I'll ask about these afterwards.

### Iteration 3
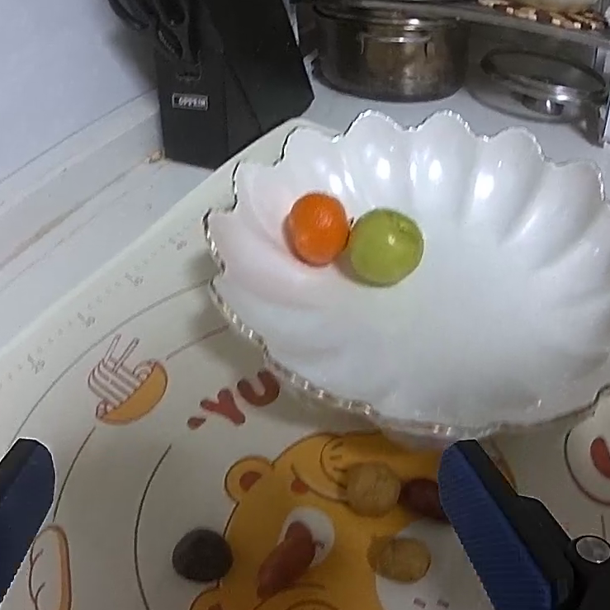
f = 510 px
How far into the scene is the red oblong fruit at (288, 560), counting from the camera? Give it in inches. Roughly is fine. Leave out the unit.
8
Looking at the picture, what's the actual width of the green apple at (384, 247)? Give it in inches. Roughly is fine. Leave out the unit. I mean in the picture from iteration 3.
2

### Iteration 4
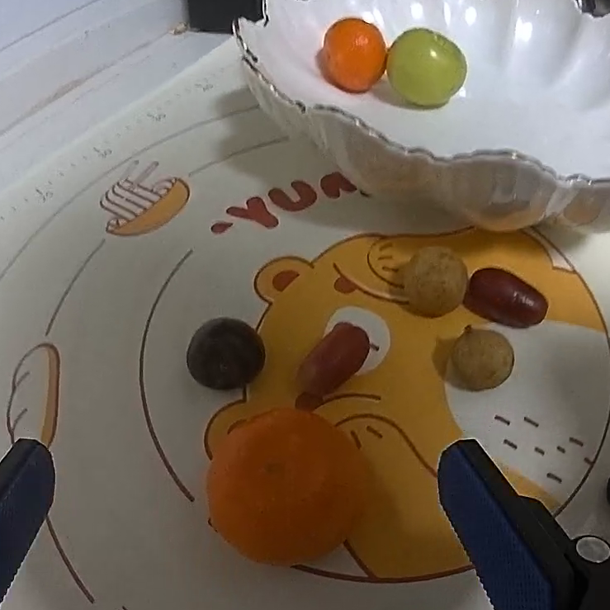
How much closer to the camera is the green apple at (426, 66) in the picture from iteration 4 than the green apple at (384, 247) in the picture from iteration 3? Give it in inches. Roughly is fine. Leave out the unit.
2

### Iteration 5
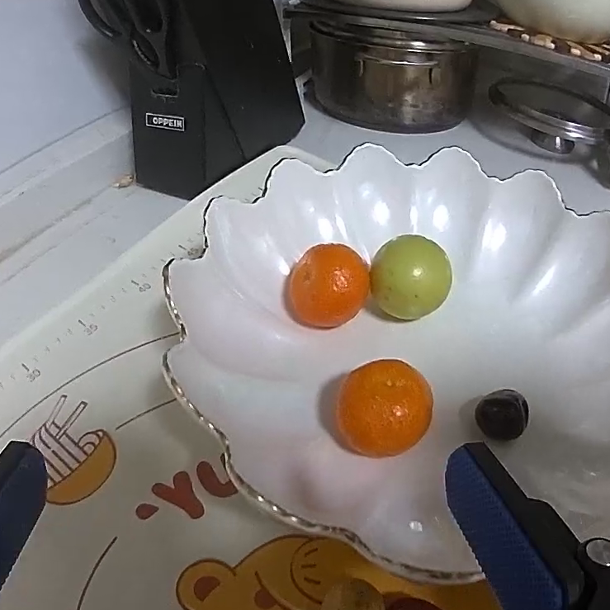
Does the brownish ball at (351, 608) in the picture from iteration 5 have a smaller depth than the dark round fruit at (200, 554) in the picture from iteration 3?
yep
